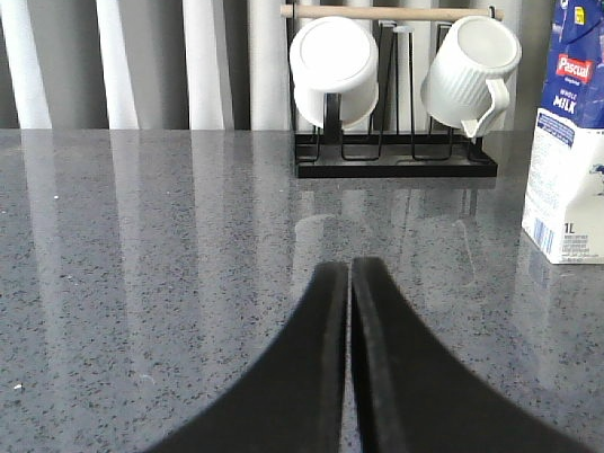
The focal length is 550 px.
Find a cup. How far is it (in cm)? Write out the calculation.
Pixel: (464, 92)
Edges: (448, 125), (501, 24)
Size in pixels = sqrt((501 - 448)**2 + (125 - 24)**2) = 114 px
True size ~ 11.6 cm
Distance from the camera = focal length * true size / size in pixels = 550 * 11.6 / 114 = 56.0 cm
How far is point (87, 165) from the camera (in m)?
0.61
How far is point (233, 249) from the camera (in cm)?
43.0
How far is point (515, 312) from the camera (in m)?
0.36
